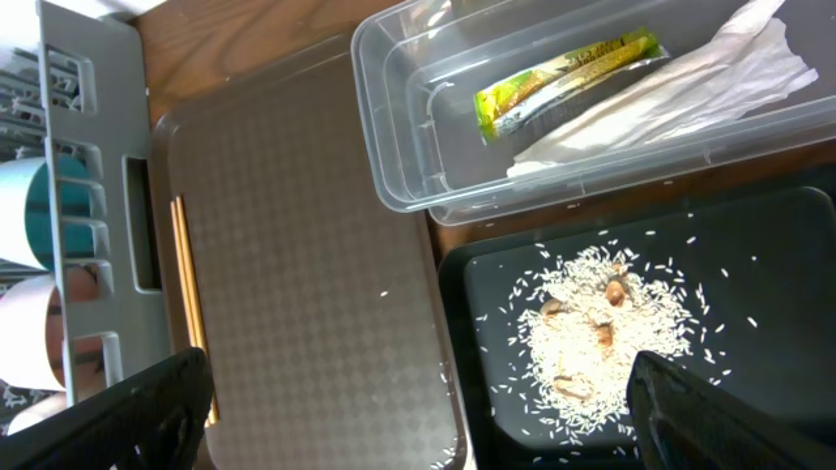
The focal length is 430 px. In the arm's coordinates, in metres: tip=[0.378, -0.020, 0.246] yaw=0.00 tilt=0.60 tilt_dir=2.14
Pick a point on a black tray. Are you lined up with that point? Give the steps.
Black tray: at (767, 221)
Spot straight below the gripper: (525, 298)
Gap right in the image ~ 0.157 m
Gap up in the image ~ 0.056 m
Image right, in the arm's axes = (cos(yaw), sin(yaw)) = (cos(0.00), sin(0.00)) = (1.000, 0.000)
Image up, in the arm's axes = (-sin(yaw), cos(yaw)) = (0.000, 1.000)
Move = gap right * image right + gap up * image up = 0.157 * (1.000, 0.000) + 0.056 * (0.000, 1.000) = (0.157, 0.056) m
Goal = tip + move = (0.378, -0.020) + (0.157, 0.056) = (0.535, 0.036) m
Length of the move = sqrt(0.157**2 + 0.056**2) = 0.167 m
Lined up (within 0.02 m)? 0.167 >= 0.02, so no
